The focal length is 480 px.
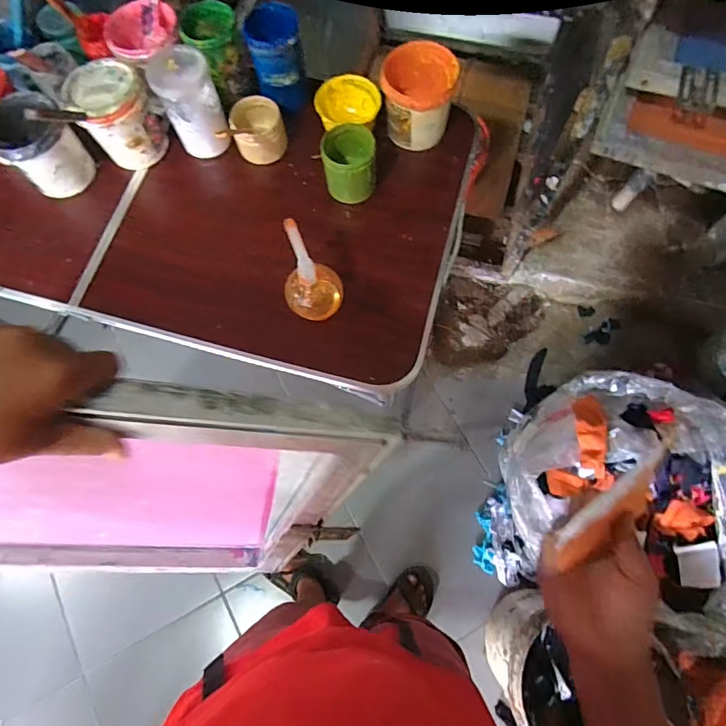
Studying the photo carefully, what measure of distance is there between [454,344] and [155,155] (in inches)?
38.13

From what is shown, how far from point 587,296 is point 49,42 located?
143.6cm

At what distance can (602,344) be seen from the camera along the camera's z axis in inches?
58.24

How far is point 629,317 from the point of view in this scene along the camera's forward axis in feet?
4.768

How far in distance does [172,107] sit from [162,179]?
12.5 centimetres

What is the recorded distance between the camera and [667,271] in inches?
54.64

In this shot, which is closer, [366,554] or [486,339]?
[366,554]

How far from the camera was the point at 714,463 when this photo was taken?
0.944 metres

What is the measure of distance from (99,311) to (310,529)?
580 millimetres

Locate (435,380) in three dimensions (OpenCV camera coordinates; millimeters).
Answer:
(222, 53, 1461)

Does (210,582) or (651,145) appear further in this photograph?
(210,582)

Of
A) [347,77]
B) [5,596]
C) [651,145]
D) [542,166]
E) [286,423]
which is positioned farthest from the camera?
[5,596]

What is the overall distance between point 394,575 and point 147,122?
3.828 ft

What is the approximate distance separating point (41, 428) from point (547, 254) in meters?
1.407

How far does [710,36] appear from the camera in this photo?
2.322 ft

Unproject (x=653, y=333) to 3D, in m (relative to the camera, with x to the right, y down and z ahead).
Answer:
(0.870, -0.088, 1.421)

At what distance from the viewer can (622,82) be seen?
2.435 ft

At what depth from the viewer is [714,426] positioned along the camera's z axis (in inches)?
37.06

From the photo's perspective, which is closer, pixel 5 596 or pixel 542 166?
pixel 542 166

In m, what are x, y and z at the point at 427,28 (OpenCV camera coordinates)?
(0.216, -1.118, 1.587)

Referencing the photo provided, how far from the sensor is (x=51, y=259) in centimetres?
85.0

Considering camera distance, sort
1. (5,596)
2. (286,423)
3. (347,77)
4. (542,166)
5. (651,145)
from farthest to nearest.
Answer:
(5,596), (542,166), (347,77), (651,145), (286,423)

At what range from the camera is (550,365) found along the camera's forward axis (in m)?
1.457
